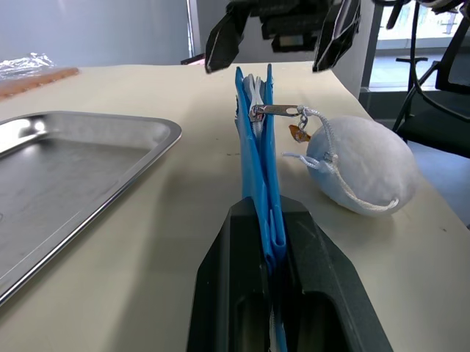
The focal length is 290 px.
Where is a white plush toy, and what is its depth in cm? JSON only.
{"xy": [360, 163], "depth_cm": 16.7}
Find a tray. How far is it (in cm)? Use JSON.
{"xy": [67, 163], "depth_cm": 28.2}
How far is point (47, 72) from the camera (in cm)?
59.5
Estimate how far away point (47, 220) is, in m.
0.20
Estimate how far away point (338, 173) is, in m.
0.17
